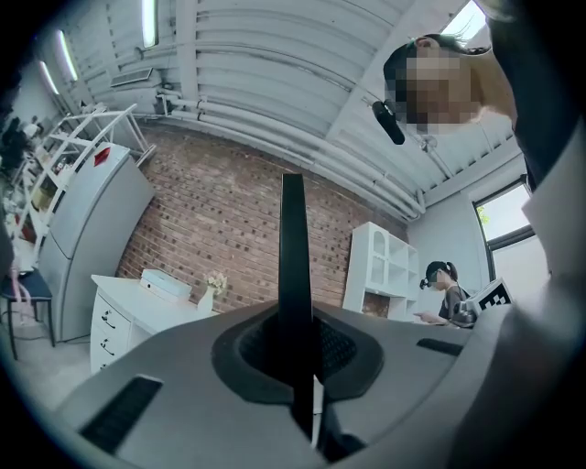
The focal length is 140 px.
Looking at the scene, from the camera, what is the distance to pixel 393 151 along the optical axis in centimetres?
151.5

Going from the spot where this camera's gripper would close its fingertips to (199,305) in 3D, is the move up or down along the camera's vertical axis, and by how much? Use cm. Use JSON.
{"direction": "down", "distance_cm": 46.2}

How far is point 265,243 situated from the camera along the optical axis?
1.309 metres

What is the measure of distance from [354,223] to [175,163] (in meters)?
2.369

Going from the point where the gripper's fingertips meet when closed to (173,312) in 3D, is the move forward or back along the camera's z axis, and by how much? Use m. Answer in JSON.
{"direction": "forward", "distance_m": 0.499}

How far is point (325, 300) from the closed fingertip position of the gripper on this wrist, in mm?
1399

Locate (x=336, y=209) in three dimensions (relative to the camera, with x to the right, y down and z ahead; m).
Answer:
(0.565, -0.308, 1.726)

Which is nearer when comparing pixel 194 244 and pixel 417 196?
pixel 194 244

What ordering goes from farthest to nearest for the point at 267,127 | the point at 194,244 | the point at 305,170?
the point at 305,170, the point at 267,127, the point at 194,244

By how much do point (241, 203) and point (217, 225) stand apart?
328 millimetres

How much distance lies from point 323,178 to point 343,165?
0.338 meters

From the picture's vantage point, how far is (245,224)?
1306mm

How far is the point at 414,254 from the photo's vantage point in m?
1.584

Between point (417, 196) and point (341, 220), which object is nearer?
point (341, 220)

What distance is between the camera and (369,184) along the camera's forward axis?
5.523 feet

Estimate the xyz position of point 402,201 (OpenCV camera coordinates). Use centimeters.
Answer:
(170.8, -50.1, 180.4)

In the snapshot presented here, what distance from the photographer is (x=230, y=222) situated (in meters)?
1.266

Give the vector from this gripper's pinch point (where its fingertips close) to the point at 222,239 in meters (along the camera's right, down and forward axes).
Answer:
(-0.653, 0.005, 1.082)

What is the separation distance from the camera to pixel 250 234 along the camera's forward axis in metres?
1.294

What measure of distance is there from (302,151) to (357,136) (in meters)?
0.785

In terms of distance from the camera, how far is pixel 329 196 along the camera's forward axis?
5.779ft

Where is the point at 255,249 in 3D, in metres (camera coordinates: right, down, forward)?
(-0.341, 0.153, 1.263)

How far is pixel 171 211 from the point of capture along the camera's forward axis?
1.106m

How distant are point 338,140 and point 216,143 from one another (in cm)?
161.9

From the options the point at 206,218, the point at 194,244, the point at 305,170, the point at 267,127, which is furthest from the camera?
the point at 305,170

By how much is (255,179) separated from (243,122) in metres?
0.763

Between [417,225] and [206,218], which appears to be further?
[417,225]
